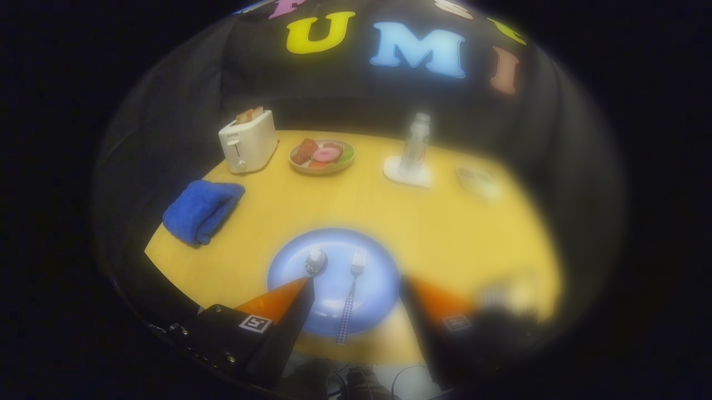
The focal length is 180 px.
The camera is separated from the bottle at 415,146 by 40.4 cm.
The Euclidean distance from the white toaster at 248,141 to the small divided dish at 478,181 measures 67.5 cm.
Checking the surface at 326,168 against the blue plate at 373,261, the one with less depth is the blue plate at 373,261.
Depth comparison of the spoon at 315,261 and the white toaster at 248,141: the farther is the white toaster.
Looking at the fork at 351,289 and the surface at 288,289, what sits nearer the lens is the surface at 288,289.
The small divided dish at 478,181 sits 47.7 cm from the camera.
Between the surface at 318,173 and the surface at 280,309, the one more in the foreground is the surface at 280,309.
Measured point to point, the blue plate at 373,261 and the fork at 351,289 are 6.5 cm apart.
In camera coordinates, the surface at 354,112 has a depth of 62.3 cm.
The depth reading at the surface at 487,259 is 29.9 cm.
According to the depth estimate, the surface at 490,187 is 46.4 cm from the camera.
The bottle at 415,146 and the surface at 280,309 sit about 44.0 cm from each other.
